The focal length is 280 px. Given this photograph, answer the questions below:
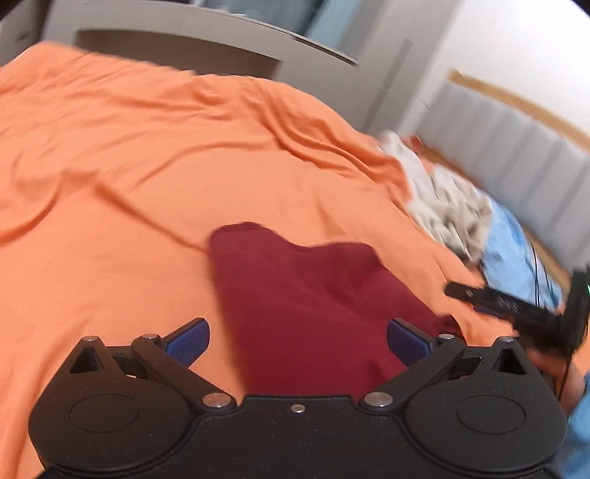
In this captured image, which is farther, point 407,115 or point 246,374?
point 407,115

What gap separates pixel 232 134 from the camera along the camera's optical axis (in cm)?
61.8

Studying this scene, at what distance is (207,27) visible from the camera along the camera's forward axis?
43.60 inches

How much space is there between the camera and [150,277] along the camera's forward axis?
24.9 cm

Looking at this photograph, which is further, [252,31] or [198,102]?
[252,31]

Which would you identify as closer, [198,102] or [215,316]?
[215,316]

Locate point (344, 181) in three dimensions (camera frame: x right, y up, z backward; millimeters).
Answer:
(112, 183, -662)

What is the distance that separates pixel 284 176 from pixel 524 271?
25.25 inches

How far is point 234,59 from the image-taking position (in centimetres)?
137.5

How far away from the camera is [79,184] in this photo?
0.915 ft

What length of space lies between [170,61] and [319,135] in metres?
1.337

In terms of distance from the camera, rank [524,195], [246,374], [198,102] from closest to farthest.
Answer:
[246,374], [198,102], [524,195]

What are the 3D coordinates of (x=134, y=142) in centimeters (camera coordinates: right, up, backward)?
(-31.5, 21.5, -42.9)

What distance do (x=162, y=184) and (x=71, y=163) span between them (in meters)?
0.171

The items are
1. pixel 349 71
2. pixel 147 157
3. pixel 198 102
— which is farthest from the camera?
pixel 349 71

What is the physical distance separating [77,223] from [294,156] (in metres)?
0.563

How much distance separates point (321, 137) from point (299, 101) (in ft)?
0.446

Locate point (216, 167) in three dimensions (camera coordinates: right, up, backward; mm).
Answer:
(-152, 160, -476)

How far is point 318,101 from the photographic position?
784mm

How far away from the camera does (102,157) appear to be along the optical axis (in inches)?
13.90

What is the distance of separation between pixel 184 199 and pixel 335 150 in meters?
0.526

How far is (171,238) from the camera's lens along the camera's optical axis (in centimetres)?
30.0

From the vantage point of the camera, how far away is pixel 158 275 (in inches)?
10.02
